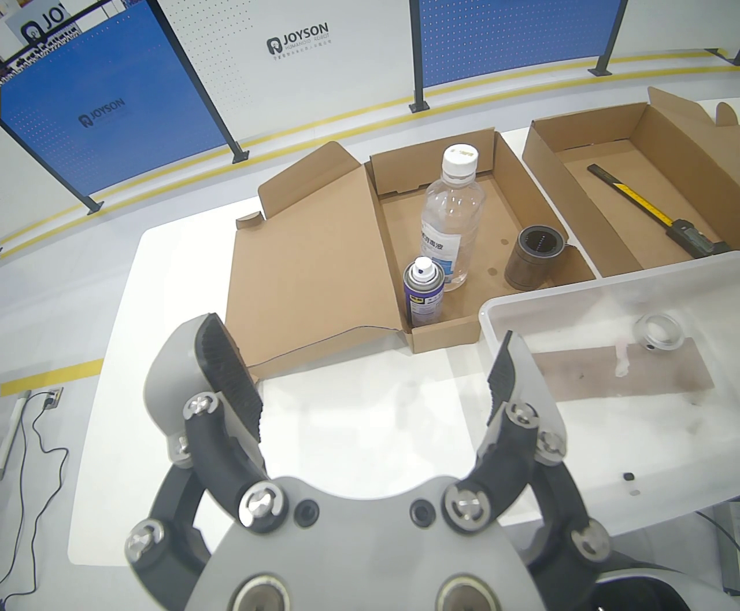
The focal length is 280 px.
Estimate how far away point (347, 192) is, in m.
0.437
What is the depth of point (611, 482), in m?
0.257
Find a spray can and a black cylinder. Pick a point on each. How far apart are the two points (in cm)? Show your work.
Spray can: pixel (424, 289), depth: about 28.8 cm
Black cylinder: pixel (535, 256), depth: about 30.9 cm
Difference in the image plane: about 13.8 cm
Depth difference = 30.9 - 28.8 = 2.1 cm
Straight-line distance = sqrt(difference in the image plane^2 + depth difference^2) = sqrt(13.8^2 + 2.1^2) = 14.0 cm
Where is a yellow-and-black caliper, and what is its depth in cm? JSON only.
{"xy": [647, 209], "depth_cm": 37.8}
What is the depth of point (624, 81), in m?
1.851
